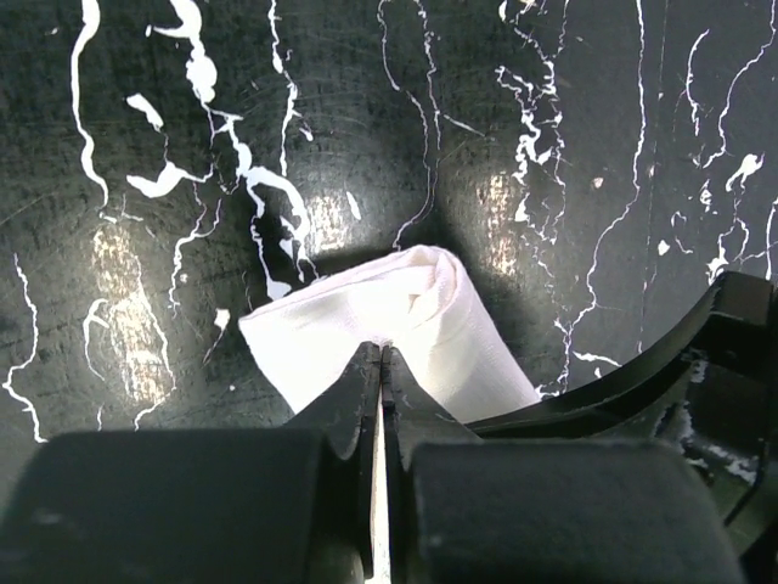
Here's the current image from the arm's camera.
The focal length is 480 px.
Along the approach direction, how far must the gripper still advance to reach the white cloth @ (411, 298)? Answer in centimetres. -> roughly 2cm
